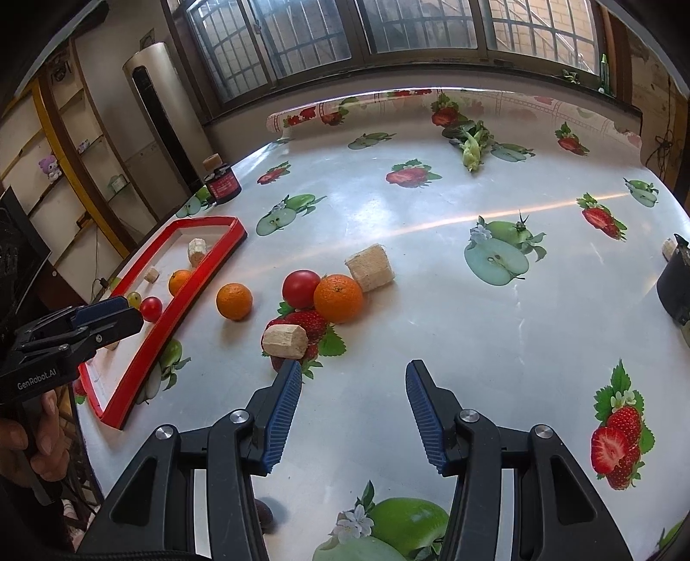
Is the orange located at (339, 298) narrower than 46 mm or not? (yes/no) yes
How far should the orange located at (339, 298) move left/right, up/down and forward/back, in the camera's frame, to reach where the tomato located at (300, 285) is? left: 32 mm, then up: 10 mm, then forward: 24 mm
